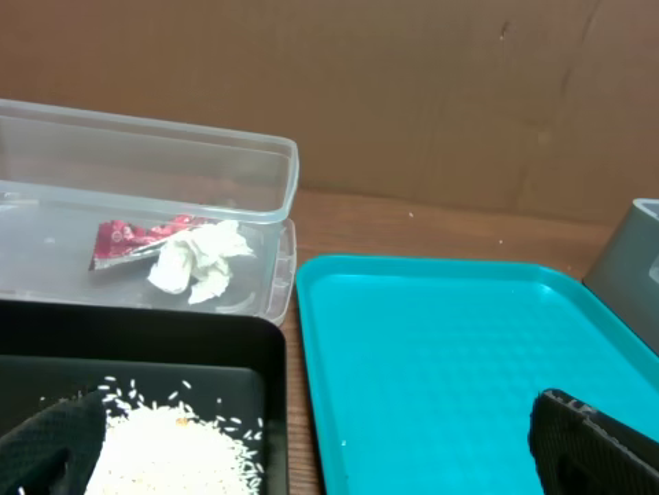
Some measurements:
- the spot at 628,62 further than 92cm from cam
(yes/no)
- No.
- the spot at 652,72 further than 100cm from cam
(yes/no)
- No.
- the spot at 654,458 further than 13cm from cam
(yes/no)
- No.
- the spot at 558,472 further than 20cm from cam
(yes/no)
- No.
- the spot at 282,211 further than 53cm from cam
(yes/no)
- No.
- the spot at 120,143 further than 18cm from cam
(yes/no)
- Yes.
